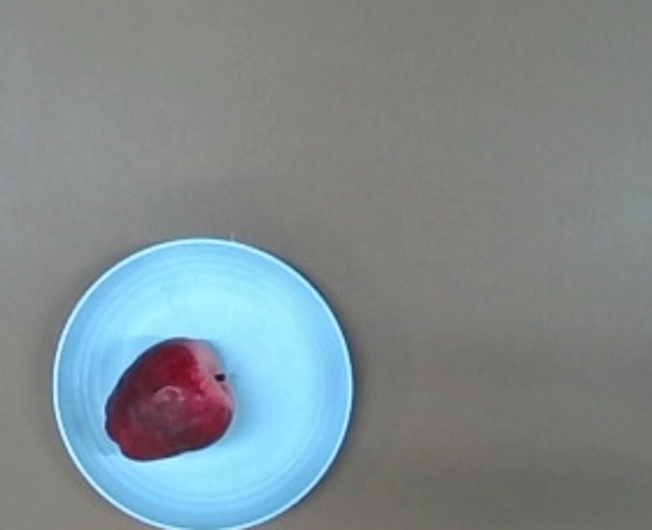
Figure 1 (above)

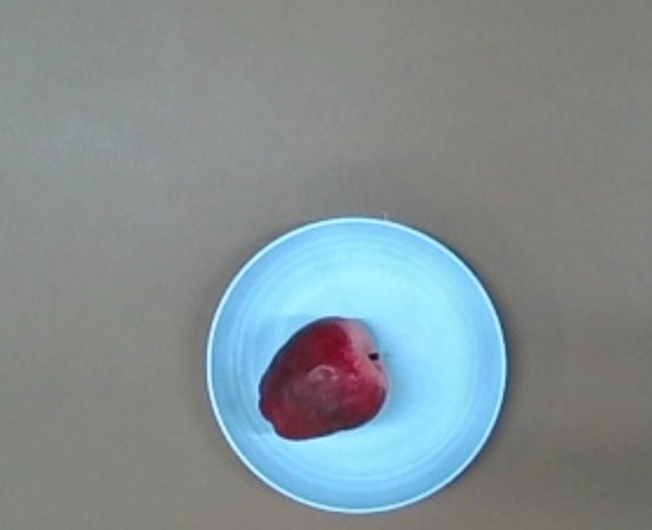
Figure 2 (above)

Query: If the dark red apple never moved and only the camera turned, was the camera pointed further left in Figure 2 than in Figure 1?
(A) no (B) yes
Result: (B) yes
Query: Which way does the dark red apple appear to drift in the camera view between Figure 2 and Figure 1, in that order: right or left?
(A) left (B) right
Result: (A) left
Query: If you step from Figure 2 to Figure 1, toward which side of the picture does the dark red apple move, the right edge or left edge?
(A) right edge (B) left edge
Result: (B) left edge
